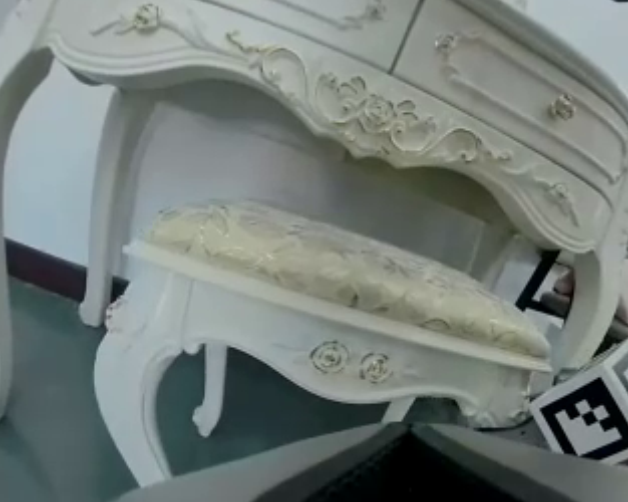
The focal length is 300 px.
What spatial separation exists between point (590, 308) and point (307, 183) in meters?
0.64

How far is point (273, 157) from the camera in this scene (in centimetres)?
70.2

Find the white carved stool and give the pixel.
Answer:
(352, 292)

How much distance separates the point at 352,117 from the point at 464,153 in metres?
0.13

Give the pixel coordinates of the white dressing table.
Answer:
(352, 27)

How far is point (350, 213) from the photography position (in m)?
0.74

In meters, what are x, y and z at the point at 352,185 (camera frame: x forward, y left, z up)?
(0.718, -0.086, 0.156)

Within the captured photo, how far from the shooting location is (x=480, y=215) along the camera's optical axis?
68.5 centimetres

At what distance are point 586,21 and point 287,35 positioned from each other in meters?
1.09

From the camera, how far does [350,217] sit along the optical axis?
2.437 feet

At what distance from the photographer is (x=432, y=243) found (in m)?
0.75

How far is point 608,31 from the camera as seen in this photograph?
623mm

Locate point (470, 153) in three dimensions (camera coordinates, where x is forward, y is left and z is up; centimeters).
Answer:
(30.6, -17.0, 11.5)

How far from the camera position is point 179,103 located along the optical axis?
2.127ft

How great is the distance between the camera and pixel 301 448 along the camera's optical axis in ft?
0.29

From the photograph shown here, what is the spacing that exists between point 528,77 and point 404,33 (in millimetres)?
160

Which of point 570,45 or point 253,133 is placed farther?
point 253,133

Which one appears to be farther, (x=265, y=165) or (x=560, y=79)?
(x=265, y=165)
